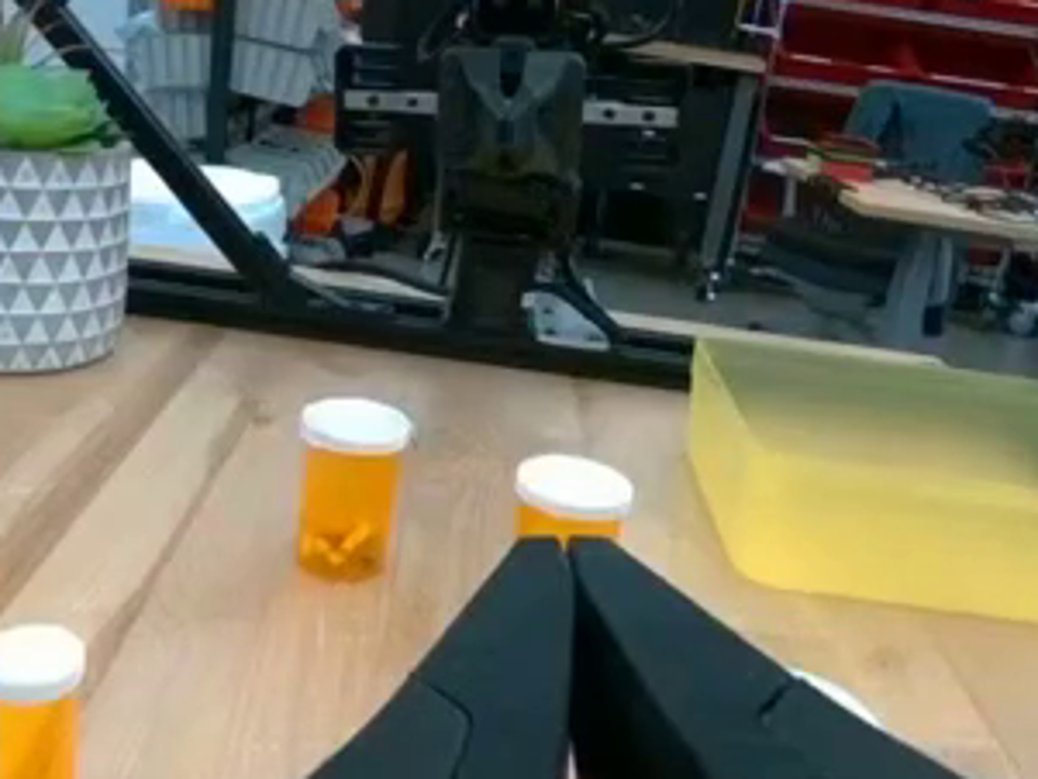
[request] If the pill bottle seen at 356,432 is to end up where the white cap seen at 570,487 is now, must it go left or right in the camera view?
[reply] Right.
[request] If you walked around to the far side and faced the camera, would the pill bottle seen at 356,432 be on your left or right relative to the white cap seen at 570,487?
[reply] Right.
